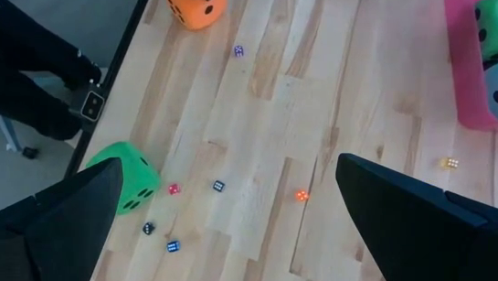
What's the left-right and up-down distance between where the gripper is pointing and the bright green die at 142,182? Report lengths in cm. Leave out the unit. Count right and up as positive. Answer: -10.4, -17.2
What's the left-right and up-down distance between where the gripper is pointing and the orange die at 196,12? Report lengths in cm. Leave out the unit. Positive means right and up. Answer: -2.9, 5.1
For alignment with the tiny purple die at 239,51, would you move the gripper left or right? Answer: right
